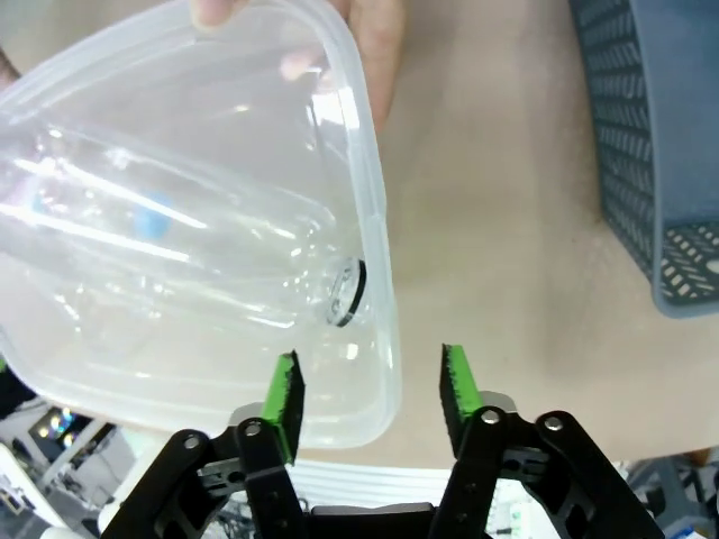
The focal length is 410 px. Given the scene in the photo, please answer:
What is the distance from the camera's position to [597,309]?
12.26 inches

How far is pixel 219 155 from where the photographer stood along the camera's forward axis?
11.67 inches

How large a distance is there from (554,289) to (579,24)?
21.0 centimetres

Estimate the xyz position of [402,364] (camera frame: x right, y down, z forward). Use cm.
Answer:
(4.0, 8.1, 37.4)

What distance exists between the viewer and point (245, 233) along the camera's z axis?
0.995 ft

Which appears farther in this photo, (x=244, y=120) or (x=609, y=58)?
(x=244, y=120)

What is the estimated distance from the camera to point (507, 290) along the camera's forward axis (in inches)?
12.69

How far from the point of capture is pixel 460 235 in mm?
312

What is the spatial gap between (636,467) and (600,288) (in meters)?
1.751

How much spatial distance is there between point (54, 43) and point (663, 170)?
1.970 ft

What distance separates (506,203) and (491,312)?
95 millimetres

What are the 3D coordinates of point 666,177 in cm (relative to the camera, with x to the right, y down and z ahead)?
(24.2, -7.8, 25.1)

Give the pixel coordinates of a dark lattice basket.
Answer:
[658, 146]

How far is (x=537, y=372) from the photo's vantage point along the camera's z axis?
1.147 ft

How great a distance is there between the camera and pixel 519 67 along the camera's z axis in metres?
0.248

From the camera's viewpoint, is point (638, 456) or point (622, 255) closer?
point (622, 255)

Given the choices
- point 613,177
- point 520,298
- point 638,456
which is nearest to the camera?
point 613,177

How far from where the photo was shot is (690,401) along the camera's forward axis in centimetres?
32.7
